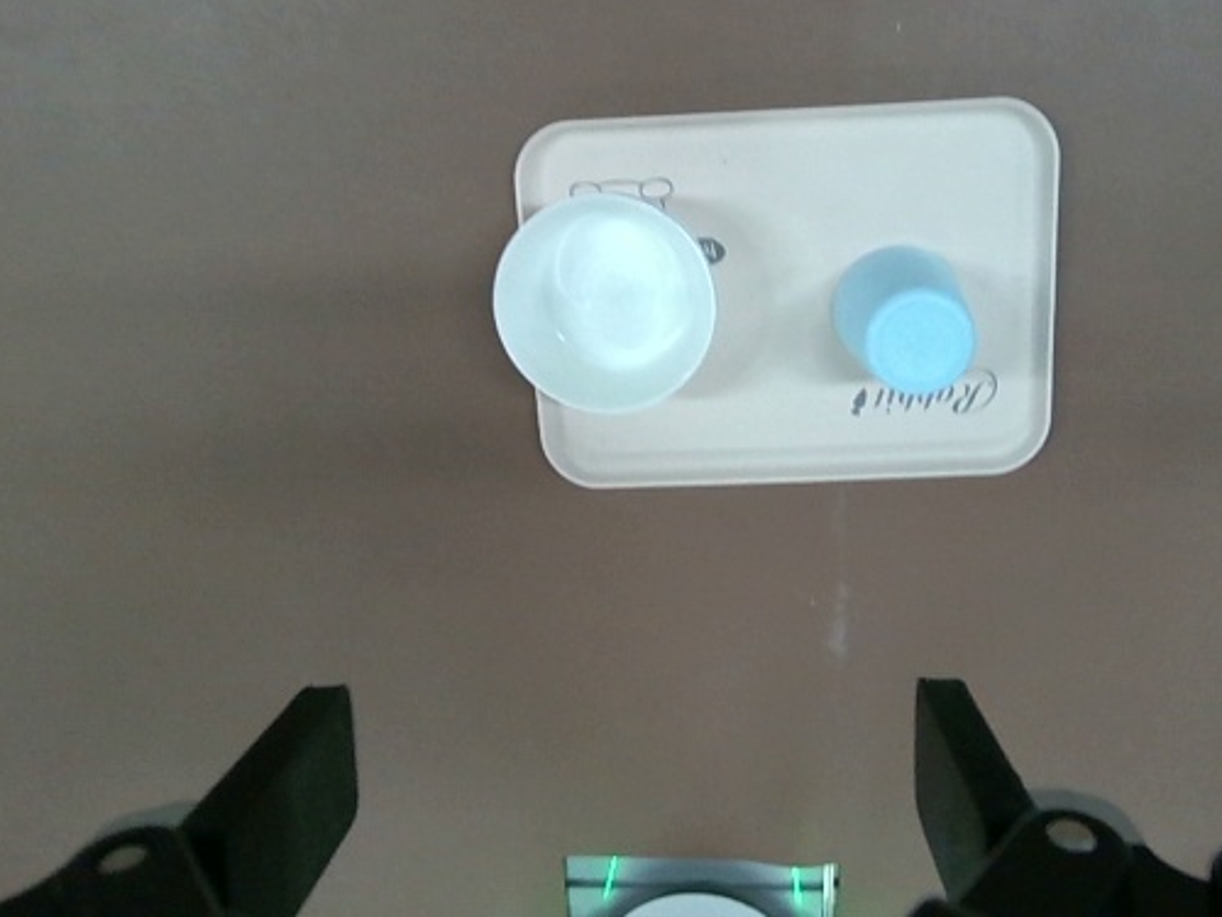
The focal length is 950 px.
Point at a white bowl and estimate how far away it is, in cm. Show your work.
Position in the image: (602, 299)
Endpoints: (494, 304), (714, 304)
Span in pixels = 714 - 494 = 220 px
Real span: about 11.9 cm
Distance = focal length * real span / span in pixels = 950 * 11.9 / 220 = 51.4 cm
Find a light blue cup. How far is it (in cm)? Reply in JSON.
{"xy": [900, 311], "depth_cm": 46.8}
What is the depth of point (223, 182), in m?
0.556
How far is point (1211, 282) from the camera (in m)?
0.546
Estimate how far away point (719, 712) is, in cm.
62.7
